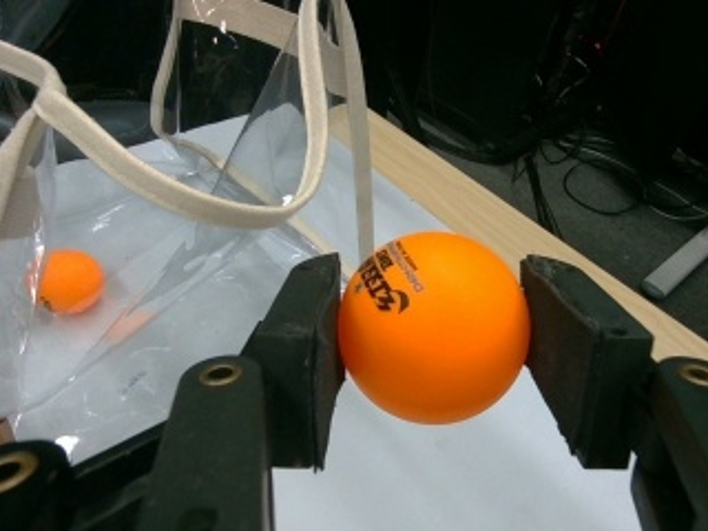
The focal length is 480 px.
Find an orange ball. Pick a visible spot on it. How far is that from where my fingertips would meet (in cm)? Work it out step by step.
Where the fingertips would meet: at (431, 292), depth ≈ 11.2 cm
Orange ball: at (71, 273), depth ≈ 29.2 cm
Forward = object depth - fingertip depth = 29.2 - 11.2 = 18.0 cm
Right of the fingertips ≈ -20.5 cm
Down from the fingertips ≈ -0.1 cm
Total distance = √(forward² + right² + down²) = √(18.0² + (-20.5)² + (-0.1)²) = 27.3 cm
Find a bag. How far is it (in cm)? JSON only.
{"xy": [178, 206], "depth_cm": 14.4}
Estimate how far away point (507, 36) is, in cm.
142.4
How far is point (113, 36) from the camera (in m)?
0.319
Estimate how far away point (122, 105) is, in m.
0.349
